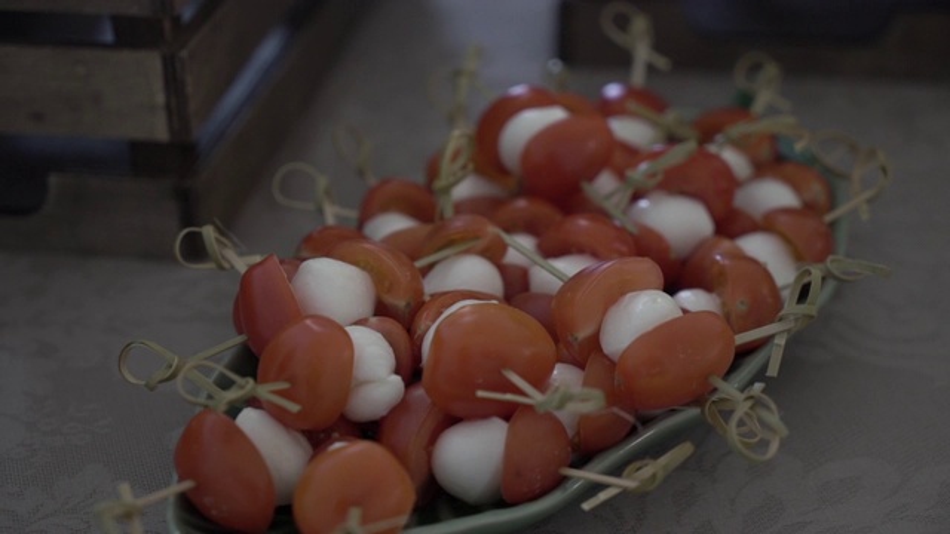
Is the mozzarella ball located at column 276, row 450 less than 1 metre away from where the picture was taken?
Yes
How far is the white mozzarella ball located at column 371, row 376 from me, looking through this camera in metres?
The white mozzarella ball located at column 371, row 376 sits about 0.429 metres away.
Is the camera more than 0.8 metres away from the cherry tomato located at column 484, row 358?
No
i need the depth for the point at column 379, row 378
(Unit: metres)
About 0.430 metres.
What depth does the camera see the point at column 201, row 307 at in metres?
The camera is 0.547 metres from the point at column 201, row 307.
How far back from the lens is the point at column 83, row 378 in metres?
Roughly 0.509 metres from the viewpoint.
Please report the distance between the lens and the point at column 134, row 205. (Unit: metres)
That's 0.563 metres.
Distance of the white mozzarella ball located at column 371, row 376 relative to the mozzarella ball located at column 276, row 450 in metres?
Somewhere around 0.030 metres.
